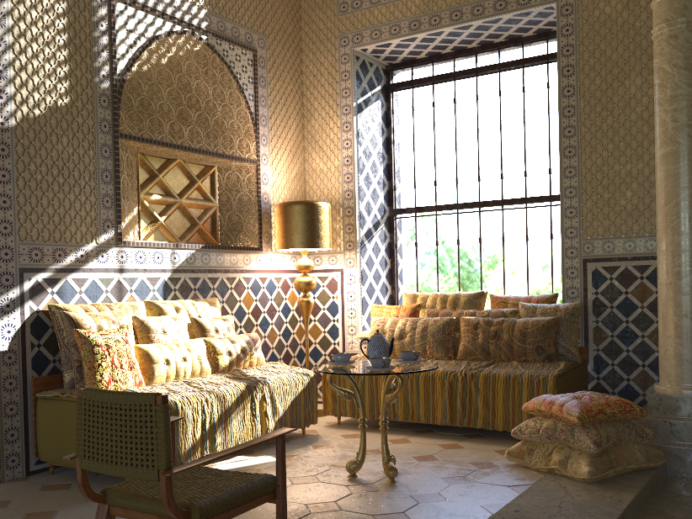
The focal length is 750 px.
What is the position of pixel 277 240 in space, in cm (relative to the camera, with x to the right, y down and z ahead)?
(-90, -25, 978)

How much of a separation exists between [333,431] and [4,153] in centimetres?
457

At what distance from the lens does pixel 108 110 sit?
7.84 metres

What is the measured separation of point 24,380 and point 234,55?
4.93 metres

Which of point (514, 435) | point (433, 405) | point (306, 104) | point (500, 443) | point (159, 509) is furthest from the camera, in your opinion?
point (306, 104)

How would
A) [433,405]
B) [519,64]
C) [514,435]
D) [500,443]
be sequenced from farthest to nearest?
[519,64] → [433,405] → [500,443] → [514,435]

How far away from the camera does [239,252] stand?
9535mm

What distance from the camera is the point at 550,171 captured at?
10006 mm

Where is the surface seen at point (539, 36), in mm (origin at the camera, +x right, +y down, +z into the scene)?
(2551, -2941, 10079)

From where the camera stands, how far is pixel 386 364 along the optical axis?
6.13m

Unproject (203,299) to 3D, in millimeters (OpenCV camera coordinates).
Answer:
(-1688, 479, 8771)

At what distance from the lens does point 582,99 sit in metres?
8.82

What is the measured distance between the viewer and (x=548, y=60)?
1002 centimetres

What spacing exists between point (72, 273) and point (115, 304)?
537mm

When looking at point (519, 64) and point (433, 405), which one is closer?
point (433, 405)

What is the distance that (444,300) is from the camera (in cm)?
939

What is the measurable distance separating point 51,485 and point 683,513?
5299 millimetres

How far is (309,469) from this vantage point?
22.3ft

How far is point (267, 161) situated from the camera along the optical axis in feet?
33.2

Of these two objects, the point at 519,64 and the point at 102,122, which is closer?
the point at 102,122

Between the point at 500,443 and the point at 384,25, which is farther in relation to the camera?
the point at 384,25

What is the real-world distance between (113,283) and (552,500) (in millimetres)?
4816

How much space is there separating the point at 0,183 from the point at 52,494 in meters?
2.80
